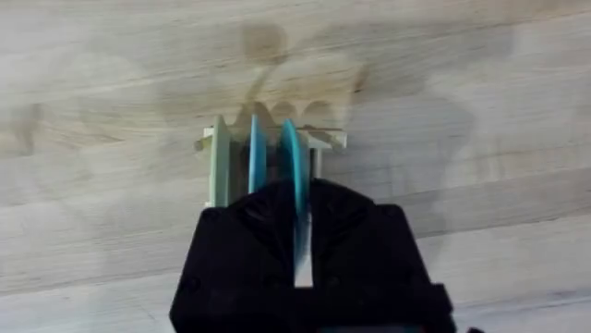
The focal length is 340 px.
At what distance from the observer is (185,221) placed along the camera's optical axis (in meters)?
0.33

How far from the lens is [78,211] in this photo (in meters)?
0.33

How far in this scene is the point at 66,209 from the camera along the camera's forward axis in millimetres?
328

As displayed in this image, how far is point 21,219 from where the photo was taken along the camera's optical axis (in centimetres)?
33.0

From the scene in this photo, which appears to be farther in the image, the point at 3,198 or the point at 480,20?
the point at 3,198

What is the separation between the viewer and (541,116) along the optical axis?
0.31 meters

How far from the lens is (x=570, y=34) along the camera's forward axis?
296 mm

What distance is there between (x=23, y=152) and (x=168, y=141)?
139mm

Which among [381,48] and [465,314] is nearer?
[381,48]

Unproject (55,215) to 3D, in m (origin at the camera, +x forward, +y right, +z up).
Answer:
(0.329, -0.238, -0.053)

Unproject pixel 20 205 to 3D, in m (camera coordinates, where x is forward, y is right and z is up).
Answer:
(0.328, -0.271, -0.043)

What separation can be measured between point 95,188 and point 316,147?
21.5cm

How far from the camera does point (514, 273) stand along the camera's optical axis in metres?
0.33

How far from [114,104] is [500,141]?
358mm

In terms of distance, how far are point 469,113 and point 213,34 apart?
0.24 m

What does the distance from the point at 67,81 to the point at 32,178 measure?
0.332 feet

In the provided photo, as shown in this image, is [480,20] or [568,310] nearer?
[480,20]

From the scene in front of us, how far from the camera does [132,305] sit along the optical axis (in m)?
0.34

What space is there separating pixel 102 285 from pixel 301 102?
0.892ft

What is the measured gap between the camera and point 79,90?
0.31 metres

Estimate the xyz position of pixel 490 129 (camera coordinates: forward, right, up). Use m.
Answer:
(0.311, 0.176, 0.029)
